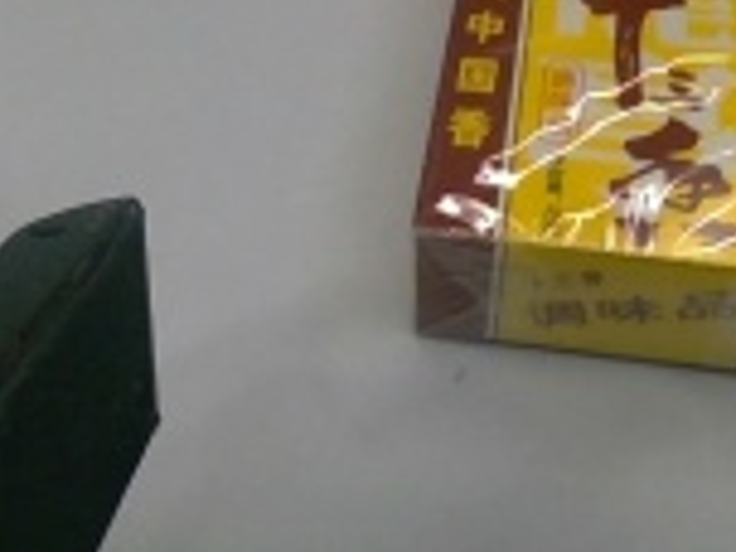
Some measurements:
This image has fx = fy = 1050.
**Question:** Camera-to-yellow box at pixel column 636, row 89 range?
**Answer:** Somewhere near 15.1 cm.

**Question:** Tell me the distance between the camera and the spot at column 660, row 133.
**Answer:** Around 14.6 cm.

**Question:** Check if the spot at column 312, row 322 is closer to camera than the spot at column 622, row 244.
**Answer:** no

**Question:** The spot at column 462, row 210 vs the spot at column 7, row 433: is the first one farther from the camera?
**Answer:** yes

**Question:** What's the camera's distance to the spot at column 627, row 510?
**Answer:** The spot at column 627, row 510 sits about 14.1 cm away.

